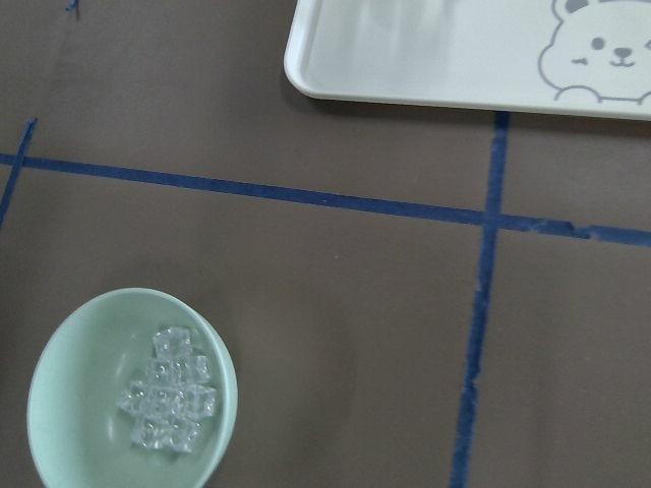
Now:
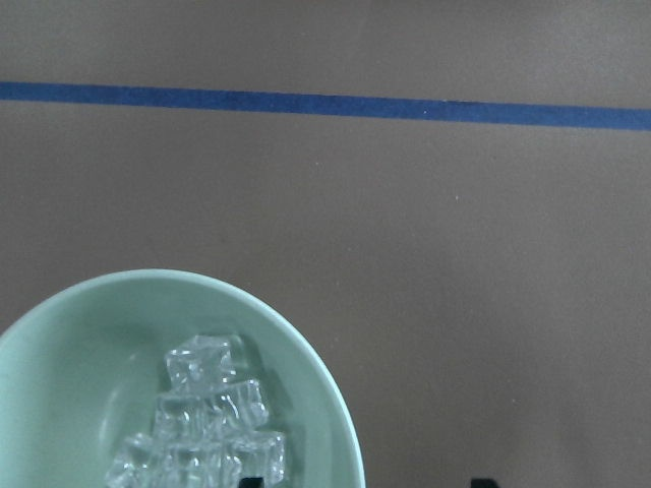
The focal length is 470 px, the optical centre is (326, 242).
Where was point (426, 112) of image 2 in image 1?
[326, 200]
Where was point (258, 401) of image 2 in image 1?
[203, 368]
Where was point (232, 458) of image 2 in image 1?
[185, 398]
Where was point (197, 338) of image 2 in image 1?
[171, 328]
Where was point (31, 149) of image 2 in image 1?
[100, 207]
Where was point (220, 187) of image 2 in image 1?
[201, 238]
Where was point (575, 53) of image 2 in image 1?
[422, 168]
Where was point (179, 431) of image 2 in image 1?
[158, 380]
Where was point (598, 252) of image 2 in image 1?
[414, 298]
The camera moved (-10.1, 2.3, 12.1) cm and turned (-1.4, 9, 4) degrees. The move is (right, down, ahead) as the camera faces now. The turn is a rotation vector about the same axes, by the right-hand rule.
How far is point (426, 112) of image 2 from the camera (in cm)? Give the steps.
Match in image 1: (326, 200)
Lens distortion: small
Corrected for the turn = (326, 200) rotated by (1.4, -9, -4) degrees = (248, 190)
Shift in x = 248 - 426 = -178 px
Pixels from centre = 248 - 326 = -78 px
Depth = (focal length * move right - pixels from centre * move ahead) / shift = (470 * (-10.1) - (-78) * 12.1) / (-178) = (-4747 - (-943.8)) / (-178) = -3803.2 / (-178) = 21.4 cm
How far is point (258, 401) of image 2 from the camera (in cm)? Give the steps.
Match in image 1: (203, 368)
Lens distortion: small
Corrected for the turn = (203, 368) rotated by (1.4, -9, -4) degrees = (131, 374)
Shift in x = 131 - 258 = -127 px
Pixels from centre = 131 - 326 = -195 px
Depth = (focal length * move right - pixels from centre * move ahead) / shift = (470 * (-10.1) - (-195) * 12.1) / (-127) = (-4747 - (-2359.5)) / (-127) = -2387.5 / (-127) = 18.8 cm
